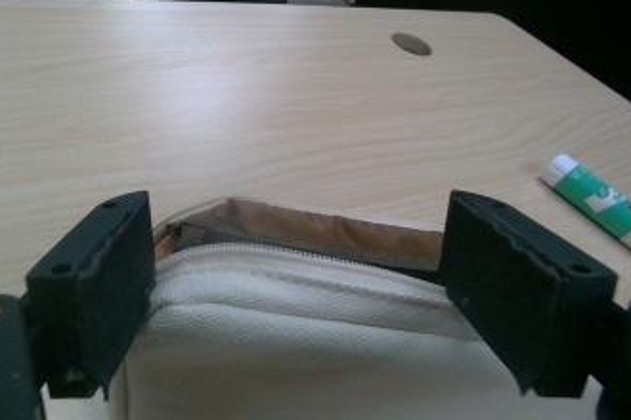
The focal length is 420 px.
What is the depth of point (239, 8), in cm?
43.3
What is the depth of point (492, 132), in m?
0.376
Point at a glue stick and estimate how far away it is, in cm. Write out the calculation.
Position in the image: (603, 207)
Edges: (596, 225), (620, 193)
Apparent span = √((620 − 596)² + (225 − 193)²) = 40 px
Real span ≈ 2.8 cm
Distance from the camera = focal length × real span ÷ apparent span = 420 × 2.8 ÷ 40 = 29.4 cm
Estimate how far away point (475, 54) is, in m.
0.489
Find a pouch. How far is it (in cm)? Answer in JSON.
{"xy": [303, 342], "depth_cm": 8.9}
